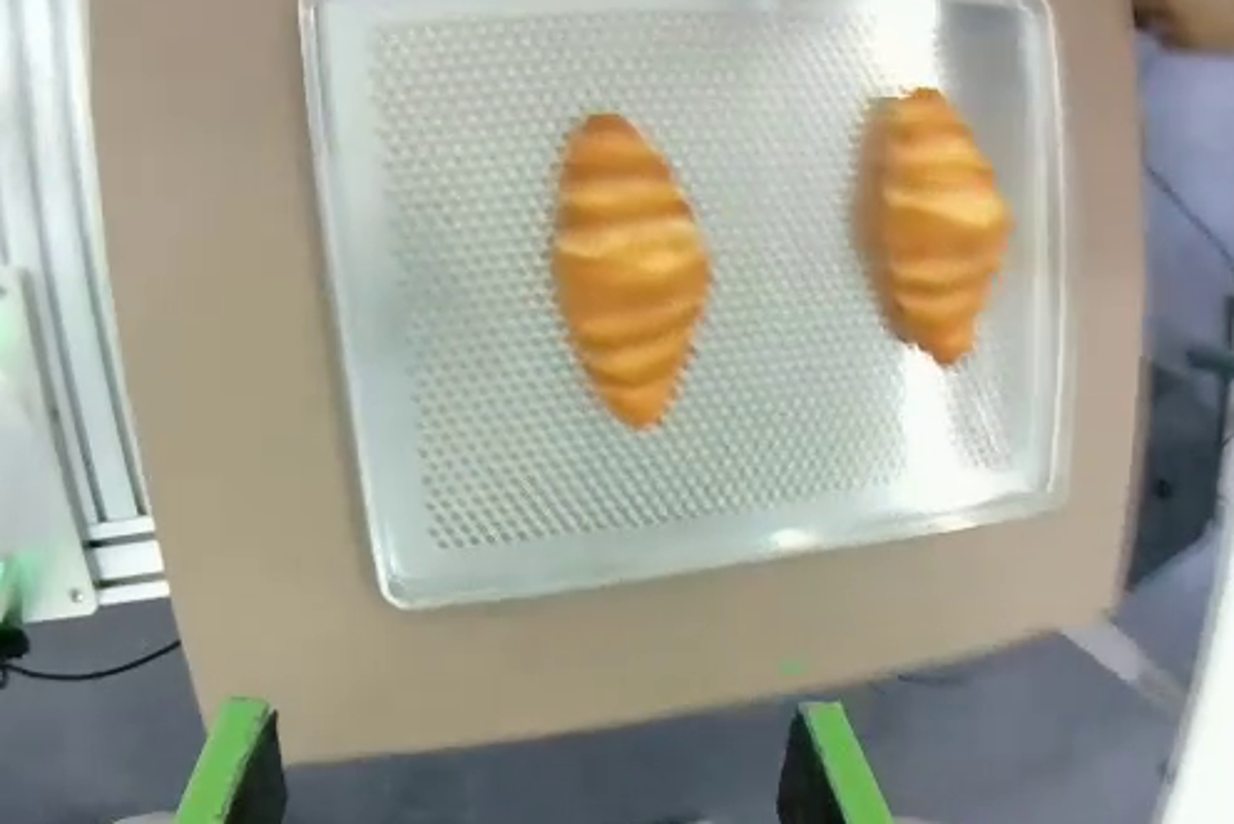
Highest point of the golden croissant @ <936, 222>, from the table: 5.2cm
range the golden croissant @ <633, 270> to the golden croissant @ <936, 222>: 15.8cm
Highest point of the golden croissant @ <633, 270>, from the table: 4.9cm
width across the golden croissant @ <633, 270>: 6.9cm
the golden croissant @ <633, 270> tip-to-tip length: 13.4cm
